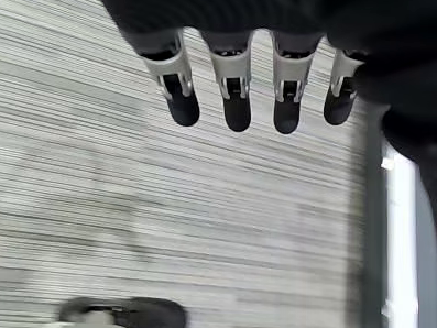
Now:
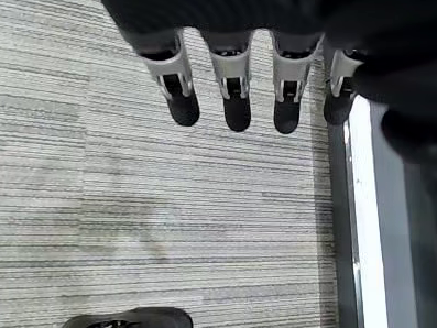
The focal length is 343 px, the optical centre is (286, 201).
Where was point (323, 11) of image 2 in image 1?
on the gripper
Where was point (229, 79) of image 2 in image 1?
on the gripper
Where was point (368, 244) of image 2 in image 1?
[391, 262]
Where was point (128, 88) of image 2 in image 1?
hidden
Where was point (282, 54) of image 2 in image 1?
on the gripper
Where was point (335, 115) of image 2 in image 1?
on the gripper
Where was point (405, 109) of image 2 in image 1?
on the gripper
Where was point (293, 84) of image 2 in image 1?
on the gripper
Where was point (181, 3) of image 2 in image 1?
on the gripper
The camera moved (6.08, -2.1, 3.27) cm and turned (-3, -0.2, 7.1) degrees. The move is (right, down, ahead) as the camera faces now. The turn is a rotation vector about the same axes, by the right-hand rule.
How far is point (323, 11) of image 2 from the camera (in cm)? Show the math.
Match in image 1: it moves with the camera, so can't triangulate
Depth ≈ 6.5 cm
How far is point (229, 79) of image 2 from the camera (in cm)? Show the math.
Match in image 1: it moves with the camera, so can't triangulate
Depth ≈ 17.1 cm
